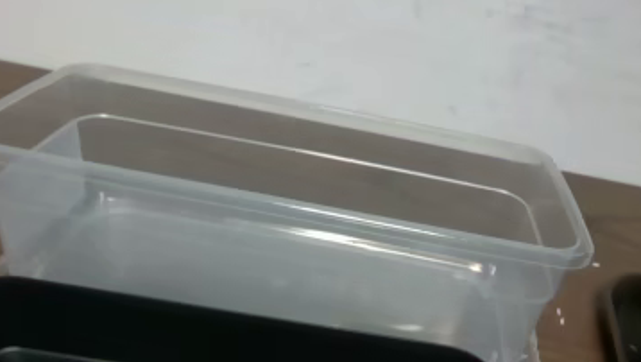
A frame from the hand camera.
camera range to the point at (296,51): 23.7 inches
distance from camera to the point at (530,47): 21.8 inches
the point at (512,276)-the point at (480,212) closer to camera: The point at (512,276)
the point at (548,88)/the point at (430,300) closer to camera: The point at (430,300)
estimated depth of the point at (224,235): 11.2 inches
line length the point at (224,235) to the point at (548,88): 16.1 inches
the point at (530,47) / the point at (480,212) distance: 9.4 inches
